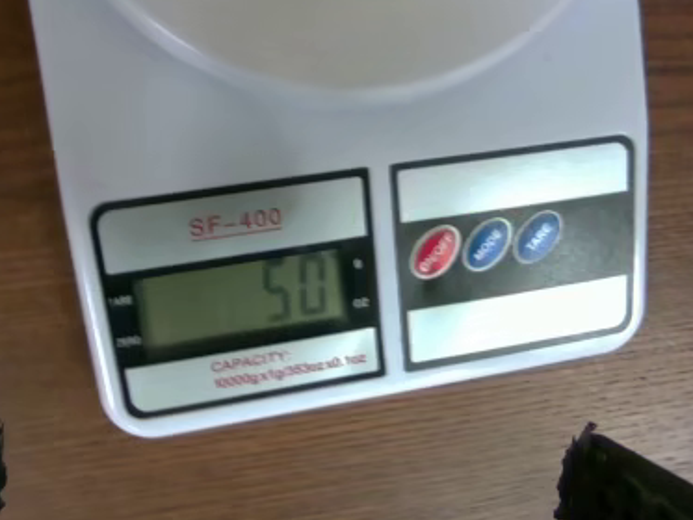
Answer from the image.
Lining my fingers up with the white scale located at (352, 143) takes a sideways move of 1.5 centimeters right.
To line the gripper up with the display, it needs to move 0.6 centimeters left.
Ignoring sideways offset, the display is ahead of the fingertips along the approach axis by 6.2 centimeters.
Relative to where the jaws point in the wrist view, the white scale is 3.0 centimeters up.
